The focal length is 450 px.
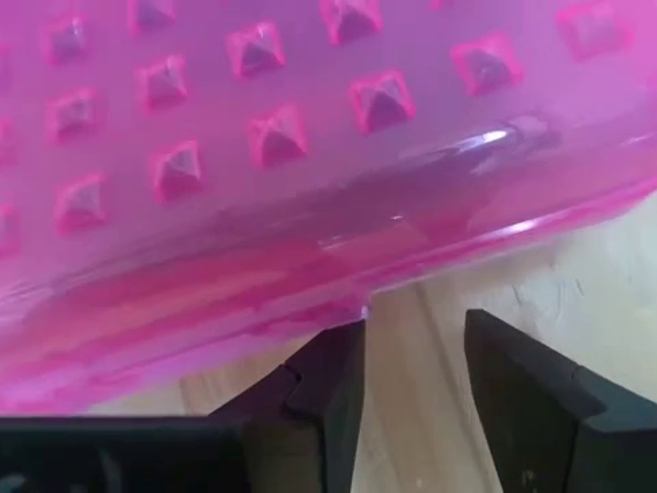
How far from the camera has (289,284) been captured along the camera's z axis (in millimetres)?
75

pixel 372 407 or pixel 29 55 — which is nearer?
pixel 29 55

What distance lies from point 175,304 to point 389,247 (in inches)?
1.44

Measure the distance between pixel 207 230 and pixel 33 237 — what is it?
0.03 metres

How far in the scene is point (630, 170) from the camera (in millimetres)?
68

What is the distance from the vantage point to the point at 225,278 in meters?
0.07

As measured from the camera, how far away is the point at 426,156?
0.217ft

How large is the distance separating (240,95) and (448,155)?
1.41 inches

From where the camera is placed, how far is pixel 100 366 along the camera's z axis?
0.09 metres

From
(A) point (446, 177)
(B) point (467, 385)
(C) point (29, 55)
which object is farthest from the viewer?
(B) point (467, 385)

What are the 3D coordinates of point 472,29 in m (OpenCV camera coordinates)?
(0.023, -0.035, 0.069)

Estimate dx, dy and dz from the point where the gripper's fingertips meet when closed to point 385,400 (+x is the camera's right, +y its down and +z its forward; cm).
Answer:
(-0.5, 2.5, 1.8)

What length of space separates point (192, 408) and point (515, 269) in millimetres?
101

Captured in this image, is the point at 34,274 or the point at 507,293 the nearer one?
the point at 34,274

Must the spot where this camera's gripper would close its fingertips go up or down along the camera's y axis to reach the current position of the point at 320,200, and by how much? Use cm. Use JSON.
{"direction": "up", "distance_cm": 2.6}

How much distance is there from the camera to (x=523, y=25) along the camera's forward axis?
6.8 centimetres

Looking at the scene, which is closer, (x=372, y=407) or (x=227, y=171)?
(x=227, y=171)

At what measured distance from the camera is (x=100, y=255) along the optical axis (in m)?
0.07

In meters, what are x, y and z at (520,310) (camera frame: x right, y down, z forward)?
(0.055, 0.018, 0.123)

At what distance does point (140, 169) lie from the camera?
3.01 inches

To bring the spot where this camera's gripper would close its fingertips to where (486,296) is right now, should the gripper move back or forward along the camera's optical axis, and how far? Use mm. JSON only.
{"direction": "forward", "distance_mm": 18}

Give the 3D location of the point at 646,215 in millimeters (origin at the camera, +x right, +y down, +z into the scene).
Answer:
(93, -9, 120)

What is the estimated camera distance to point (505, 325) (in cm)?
9.1

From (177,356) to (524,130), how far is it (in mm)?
74

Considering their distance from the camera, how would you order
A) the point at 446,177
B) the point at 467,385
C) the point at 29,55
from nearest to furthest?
the point at 446,177
the point at 29,55
the point at 467,385

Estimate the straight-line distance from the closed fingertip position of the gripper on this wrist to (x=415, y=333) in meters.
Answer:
0.02
